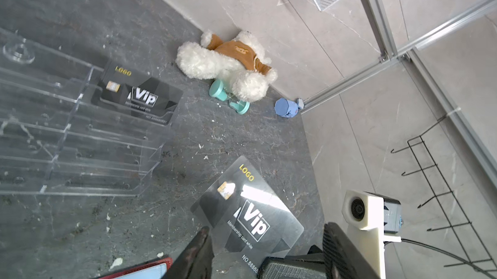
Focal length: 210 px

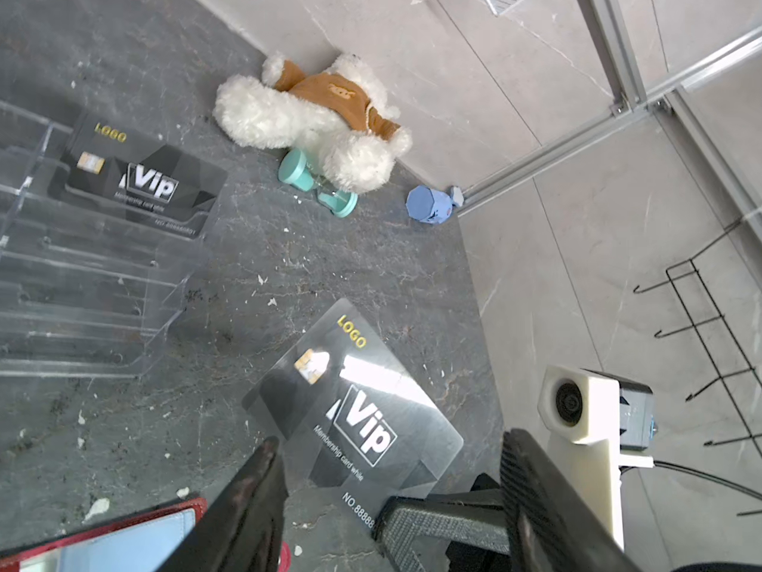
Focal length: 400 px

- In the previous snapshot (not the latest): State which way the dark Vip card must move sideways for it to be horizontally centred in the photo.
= right
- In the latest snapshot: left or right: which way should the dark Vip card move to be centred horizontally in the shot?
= right
